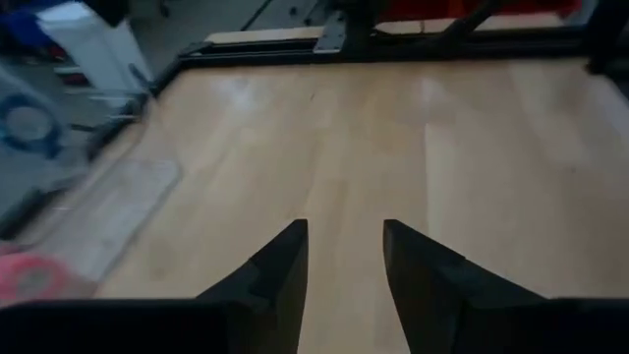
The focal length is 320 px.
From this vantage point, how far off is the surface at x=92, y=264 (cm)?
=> 33.8 centimeters
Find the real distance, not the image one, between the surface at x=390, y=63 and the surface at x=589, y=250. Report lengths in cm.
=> 40.4 centimeters
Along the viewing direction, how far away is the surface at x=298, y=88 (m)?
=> 0.539 meters
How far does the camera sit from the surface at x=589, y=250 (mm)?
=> 274 millimeters
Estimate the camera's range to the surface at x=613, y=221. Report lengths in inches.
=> 11.4 inches
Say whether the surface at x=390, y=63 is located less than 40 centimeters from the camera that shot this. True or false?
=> false
